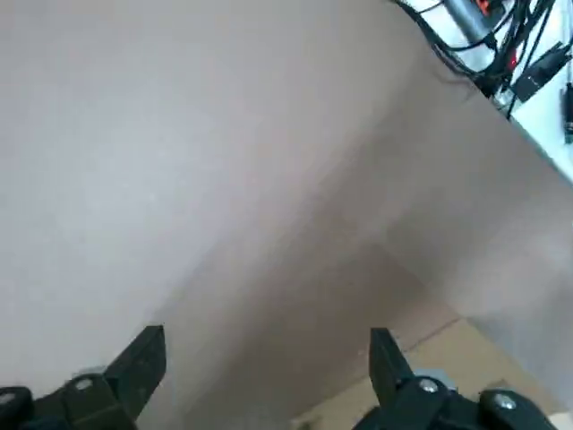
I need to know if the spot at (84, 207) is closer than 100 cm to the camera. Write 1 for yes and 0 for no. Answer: 1
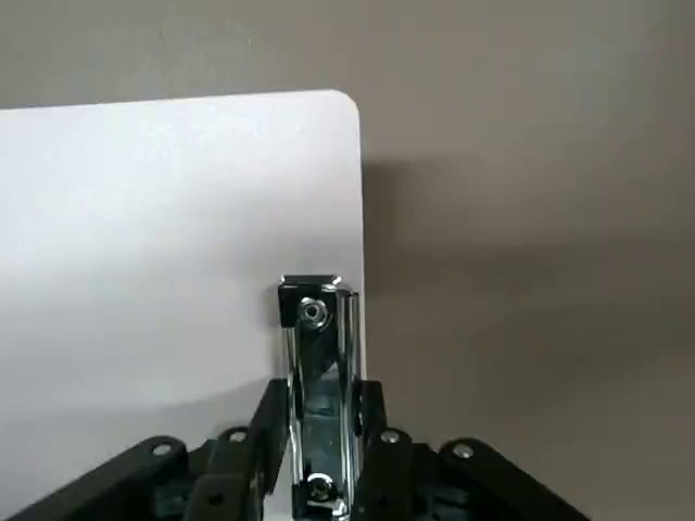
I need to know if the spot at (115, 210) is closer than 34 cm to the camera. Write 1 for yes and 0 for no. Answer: 1
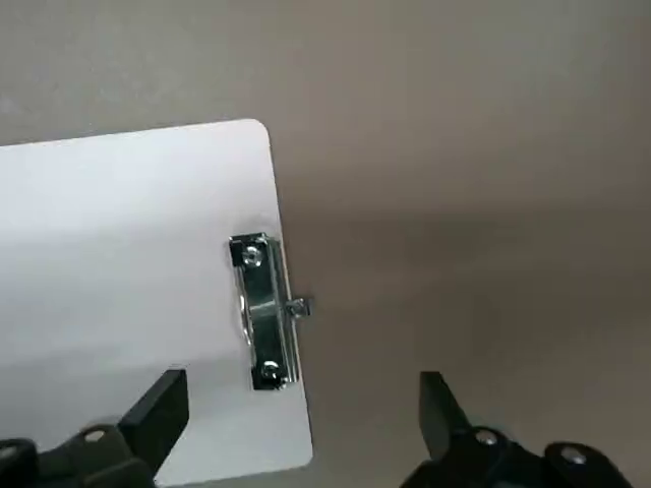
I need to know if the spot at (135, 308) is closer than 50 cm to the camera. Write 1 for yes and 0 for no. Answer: 1
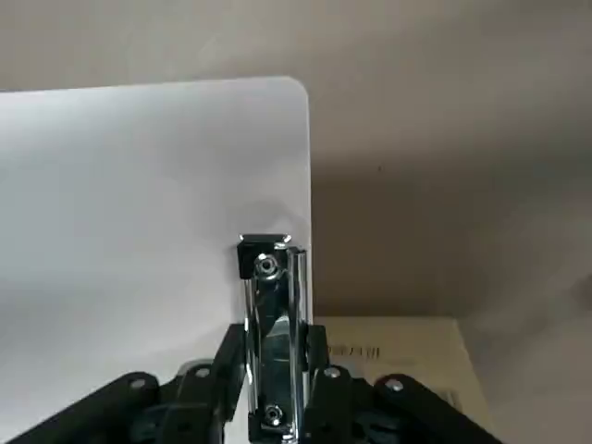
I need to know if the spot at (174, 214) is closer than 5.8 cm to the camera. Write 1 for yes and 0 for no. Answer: 0
